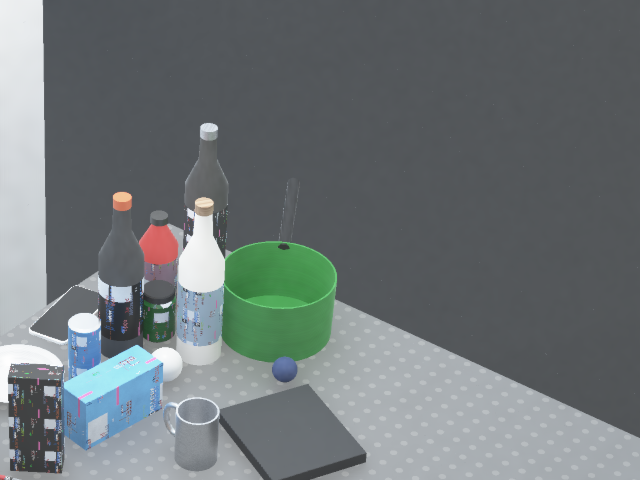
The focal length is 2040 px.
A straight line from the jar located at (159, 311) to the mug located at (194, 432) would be 0.3 m long.
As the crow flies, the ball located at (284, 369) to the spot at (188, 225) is 0.4 m.
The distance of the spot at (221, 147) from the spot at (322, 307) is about 2.1 m.
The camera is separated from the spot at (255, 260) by 3.5 m.
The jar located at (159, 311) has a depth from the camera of 3.4 m.
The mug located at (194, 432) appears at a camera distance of 3.2 m.
